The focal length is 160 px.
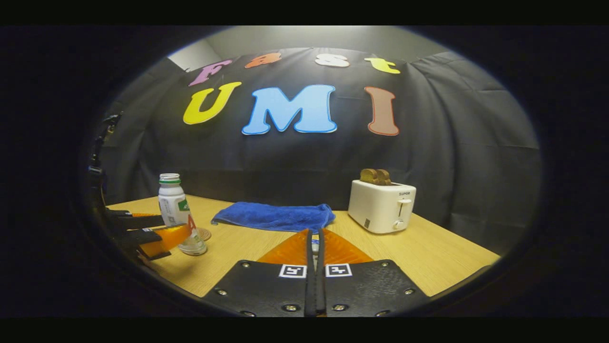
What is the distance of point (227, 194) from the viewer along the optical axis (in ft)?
1.945

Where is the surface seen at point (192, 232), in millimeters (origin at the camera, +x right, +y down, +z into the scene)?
(-190, 108, 178)

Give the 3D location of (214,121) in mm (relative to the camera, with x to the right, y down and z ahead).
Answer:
(-426, -284, 561)

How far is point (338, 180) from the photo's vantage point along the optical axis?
0.555 m

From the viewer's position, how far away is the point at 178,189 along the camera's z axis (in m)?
0.172

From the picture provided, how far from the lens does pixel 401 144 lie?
0.526 m

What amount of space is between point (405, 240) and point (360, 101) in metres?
0.593

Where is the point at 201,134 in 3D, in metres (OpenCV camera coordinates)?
(-0.495, -0.223, 0.558)

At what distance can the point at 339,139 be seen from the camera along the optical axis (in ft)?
1.762

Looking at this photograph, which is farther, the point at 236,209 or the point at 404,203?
the point at 236,209

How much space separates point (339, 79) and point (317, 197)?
0.614 meters

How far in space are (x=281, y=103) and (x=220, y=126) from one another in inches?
11.77

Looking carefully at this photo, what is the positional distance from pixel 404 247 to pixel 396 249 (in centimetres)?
2.3

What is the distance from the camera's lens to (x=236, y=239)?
0.947 ft

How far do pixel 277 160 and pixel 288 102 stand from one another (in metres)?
0.277

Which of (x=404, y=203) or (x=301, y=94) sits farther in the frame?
(x=301, y=94)

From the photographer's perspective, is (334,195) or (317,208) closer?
(317,208)

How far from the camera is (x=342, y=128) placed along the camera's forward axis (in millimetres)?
534

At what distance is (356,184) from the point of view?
473mm

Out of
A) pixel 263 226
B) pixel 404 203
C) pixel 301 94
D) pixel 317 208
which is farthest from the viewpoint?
pixel 301 94

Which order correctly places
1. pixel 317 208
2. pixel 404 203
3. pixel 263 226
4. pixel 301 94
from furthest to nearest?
pixel 301 94 > pixel 317 208 > pixel 263 226 > pixel 404 203

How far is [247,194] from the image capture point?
23.04 inches

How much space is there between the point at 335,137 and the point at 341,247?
19.67 inches
